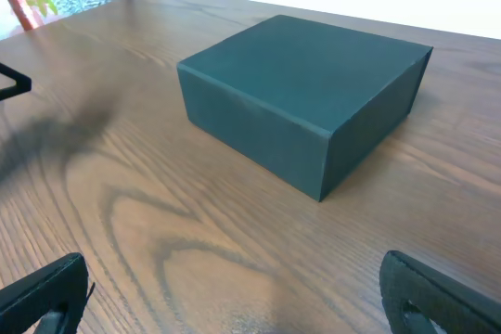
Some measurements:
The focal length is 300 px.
will need to grip the box at [301, 89], how wide is it
1. 11 centimetres
2. 21 centimetres
2
the depth at the box at [301, 89]?
1. 49 centimetres
2. 27 centimetres
2
